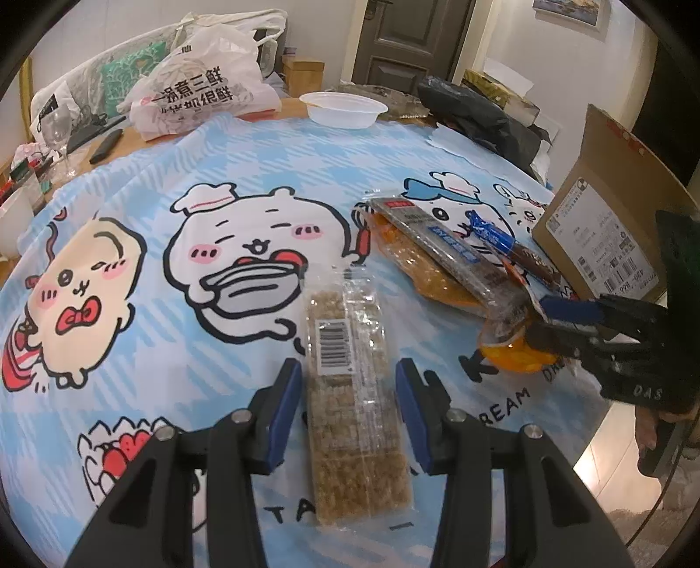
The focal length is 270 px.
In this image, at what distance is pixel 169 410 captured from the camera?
0.10 m

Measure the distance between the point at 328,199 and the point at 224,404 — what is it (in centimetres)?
18.1

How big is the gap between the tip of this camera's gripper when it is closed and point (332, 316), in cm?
2.8

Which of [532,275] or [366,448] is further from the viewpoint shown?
[532,275]

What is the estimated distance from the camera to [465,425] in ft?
0.24

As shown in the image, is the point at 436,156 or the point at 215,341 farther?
the point at 436,156

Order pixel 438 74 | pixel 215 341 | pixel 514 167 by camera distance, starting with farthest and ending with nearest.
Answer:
pixel 438 74, pixel 514 167, pixel 215 341

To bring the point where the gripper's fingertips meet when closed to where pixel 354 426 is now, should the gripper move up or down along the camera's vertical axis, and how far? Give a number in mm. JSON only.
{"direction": "down", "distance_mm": 23}

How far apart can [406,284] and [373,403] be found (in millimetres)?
88

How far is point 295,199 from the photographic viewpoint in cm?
21.6

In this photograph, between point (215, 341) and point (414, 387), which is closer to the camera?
point (414, 387)

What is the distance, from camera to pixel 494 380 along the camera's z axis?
142 millimetres

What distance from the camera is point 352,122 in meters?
0.34

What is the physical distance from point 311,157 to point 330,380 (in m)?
0.25

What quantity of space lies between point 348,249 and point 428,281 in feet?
0.20

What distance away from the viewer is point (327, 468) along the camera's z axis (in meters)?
0.10

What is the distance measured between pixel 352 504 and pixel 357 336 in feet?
0.27

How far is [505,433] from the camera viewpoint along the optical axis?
7.1 cm

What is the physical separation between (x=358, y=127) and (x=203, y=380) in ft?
1.28

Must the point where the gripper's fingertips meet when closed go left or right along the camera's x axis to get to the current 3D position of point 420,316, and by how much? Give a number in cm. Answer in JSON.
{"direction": "right", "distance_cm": 4.5}

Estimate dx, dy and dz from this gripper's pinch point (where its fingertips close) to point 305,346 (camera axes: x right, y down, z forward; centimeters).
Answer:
(-2.3, -0.8, 0.8)

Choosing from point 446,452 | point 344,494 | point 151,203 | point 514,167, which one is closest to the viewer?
point 446,452

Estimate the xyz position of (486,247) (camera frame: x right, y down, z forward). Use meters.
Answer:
(0.126, -0.045, 0.222)

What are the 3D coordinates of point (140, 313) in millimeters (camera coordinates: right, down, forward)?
(-130, 11, 129)

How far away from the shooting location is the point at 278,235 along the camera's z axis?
0.19 metres

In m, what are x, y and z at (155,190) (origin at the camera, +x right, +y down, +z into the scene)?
(-0.188, -0.103, 0.196)

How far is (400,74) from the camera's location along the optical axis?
1.50 metres
